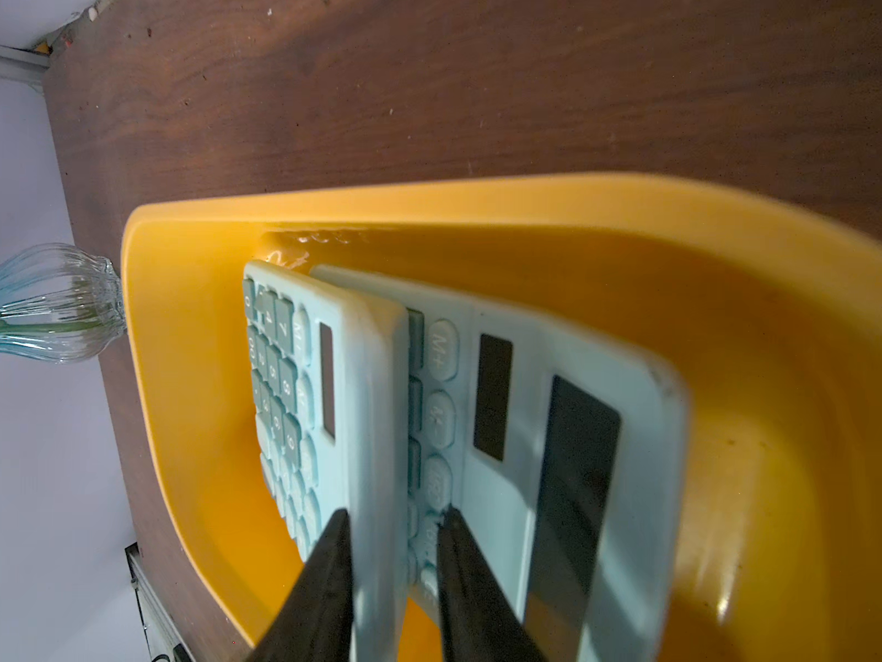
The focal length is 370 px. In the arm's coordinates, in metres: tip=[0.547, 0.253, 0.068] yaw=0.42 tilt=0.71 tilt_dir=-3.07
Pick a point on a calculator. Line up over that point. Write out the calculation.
Calculator: at (364, 400)
Where the gripper would land: (433, 495)
Gap right in the image: about 0.001 m
Gap up in the image: about 0.039 m
Image right, in the arm's axes = (cos(yaw), sin(yaw)) = (cos(0.42), sin(0.42)) = (0.913, 0.408)
Image up, in the arm's axes = (-sin(yaw), cos(yaw)) = (-0.408, 0.913)
Move = gap right * image right + gap up * image up = 0.001 * (0.913, 0.408) + 0.039 * (-0.408, 0.913) = (-0.015, 0.036) m
Goal = tip + move = (0.547, 0.253) + (-0.015, 0.036) = (0.532, 0.289) m
Length of the move = sqrt((-0.015)^2 + 0.036^2) = 0.039 m
Lined up before moving (within 0.02 m)? 0.039 >= 0.02, so no
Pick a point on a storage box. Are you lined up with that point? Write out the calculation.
Storage box: at (432, 194)
Where the gripper would land: (433, 495)
Gap right in the image: about 0.020 m
Gap up in the image: about 0.076 m
Image right, in the arm's axes = (cos(yaw), sin(yaw)) = (cos(0.42), sin(0.42)) = (0.913, 0.408)
Image up, in the arm's axes = (-sin(yaw), cos(yaw)) = (-0.408, 0.913)
Move = gap right * image right + gap up * image up = 0.020 * (0.913, 0.408) + 0.076 * (-0.408, 0.913) = (-0.013, 0.078) m
Goal = tip + move = (0.547, 0.253) + (-0.013, 0.078) = (0.534, 0.331) m
Length of the move = sqrt((-0.013)^2 + 0.078^2) = 0.079 m
Lined up (within 0.02 m)? 0.079 >= 0.02, so no
